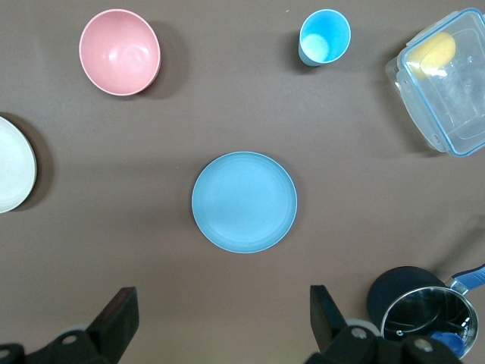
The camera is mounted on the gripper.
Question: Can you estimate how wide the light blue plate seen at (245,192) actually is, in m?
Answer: 0.200 meters.

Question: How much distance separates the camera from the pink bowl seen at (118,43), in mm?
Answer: 511 millimeters.

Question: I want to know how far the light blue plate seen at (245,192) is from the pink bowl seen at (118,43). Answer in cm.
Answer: 35.0 centimeters.

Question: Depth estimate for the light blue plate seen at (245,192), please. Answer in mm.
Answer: 568 millimeters.

